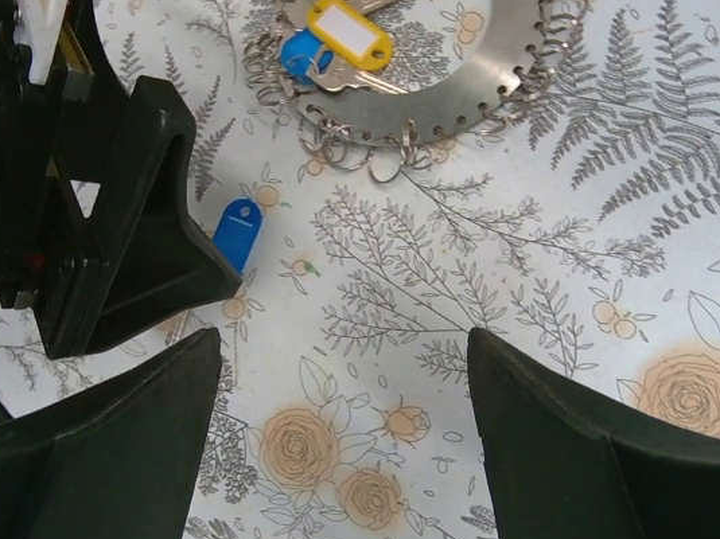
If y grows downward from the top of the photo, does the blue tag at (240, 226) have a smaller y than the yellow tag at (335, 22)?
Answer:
no
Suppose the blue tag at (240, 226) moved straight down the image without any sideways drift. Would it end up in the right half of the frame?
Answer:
no
